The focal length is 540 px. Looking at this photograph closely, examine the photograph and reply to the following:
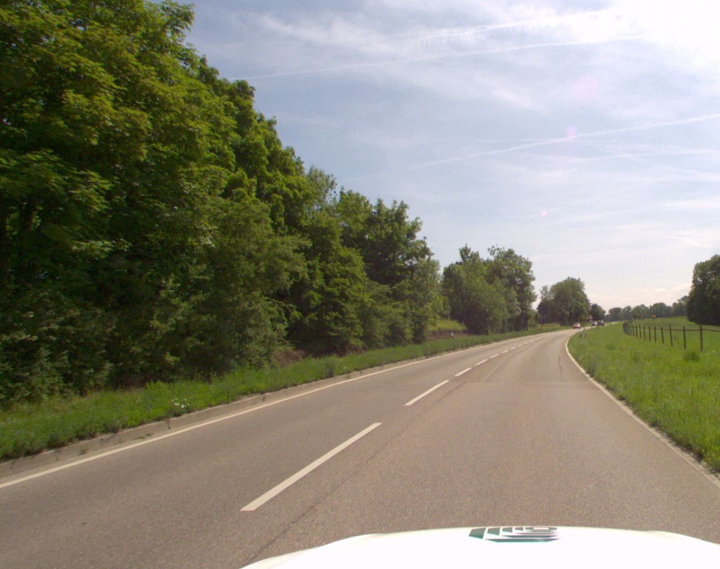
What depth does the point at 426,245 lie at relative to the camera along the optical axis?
4311 centimetres

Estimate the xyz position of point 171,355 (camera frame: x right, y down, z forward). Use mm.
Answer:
(-4933, 1989, 16836)

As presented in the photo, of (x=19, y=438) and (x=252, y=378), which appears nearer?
(x=19, y=438)

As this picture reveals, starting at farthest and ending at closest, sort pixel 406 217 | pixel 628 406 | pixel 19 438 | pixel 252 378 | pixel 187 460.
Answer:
pixel 406 217
pixel 252 378
pixel 628 406
pixel 19 438
pixel 187 460

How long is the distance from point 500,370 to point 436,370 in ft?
7.38

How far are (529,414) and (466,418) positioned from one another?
107 centimetres

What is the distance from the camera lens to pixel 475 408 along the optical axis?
9.35m

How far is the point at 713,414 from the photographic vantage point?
6.21 meters

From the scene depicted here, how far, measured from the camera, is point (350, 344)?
98.4 ft

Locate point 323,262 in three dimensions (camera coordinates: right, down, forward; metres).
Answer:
(-1.68, -1.21, 32.05)

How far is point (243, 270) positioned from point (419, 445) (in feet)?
42.5

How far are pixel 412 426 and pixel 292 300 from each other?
1862 centimetres

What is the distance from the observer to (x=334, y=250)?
3060 cm

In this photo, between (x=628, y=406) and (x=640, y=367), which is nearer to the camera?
(x=628, y=406)

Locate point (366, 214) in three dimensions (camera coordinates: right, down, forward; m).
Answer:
(0.93, -5.44, 44.87)

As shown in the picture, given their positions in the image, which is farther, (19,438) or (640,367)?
(640,367)

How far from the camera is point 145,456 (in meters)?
7.45

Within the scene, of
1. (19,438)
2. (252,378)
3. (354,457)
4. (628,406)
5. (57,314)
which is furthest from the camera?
(252,378)

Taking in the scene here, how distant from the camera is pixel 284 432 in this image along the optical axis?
827cm

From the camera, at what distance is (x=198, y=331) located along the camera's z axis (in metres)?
18.0

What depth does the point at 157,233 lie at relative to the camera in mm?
16058

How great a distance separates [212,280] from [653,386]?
13333 millimetres

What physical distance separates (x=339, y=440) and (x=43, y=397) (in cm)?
783
